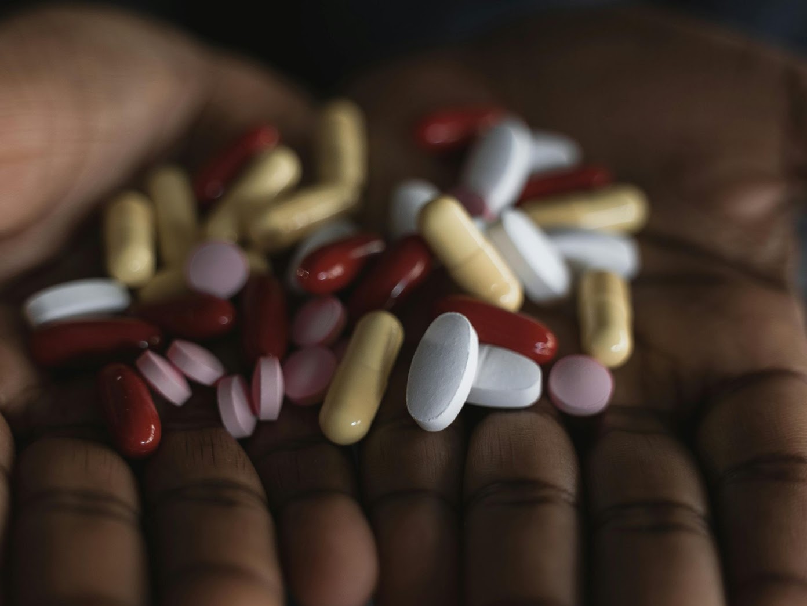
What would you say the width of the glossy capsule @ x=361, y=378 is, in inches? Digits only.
0.3
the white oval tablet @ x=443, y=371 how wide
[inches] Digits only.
0.4
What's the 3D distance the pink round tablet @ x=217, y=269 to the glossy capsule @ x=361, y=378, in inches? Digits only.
1.4
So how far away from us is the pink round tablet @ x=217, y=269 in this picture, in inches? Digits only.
7.6
